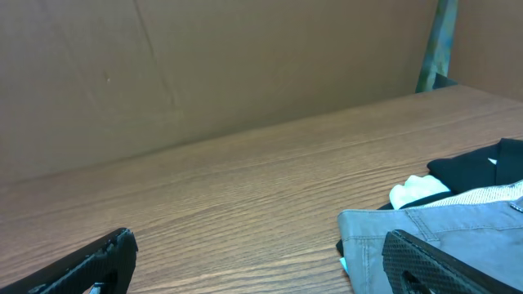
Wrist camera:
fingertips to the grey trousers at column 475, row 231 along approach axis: 125 millimetres
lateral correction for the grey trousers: right
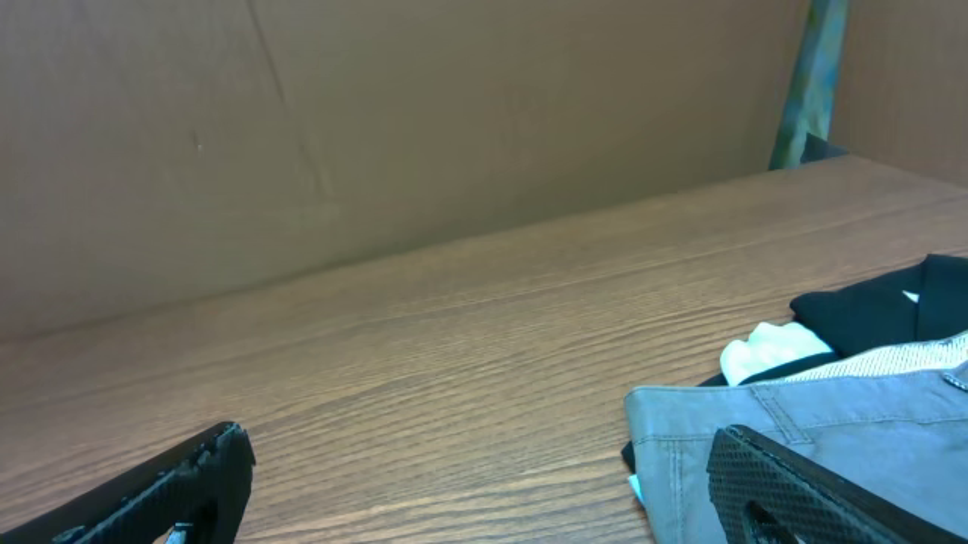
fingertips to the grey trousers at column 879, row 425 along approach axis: 127 millimetres
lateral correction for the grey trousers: right
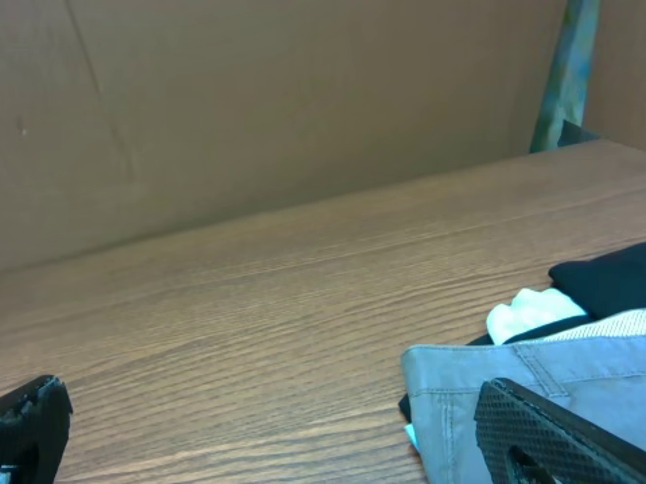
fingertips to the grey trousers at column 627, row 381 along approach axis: 125 millimetres
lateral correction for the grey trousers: right
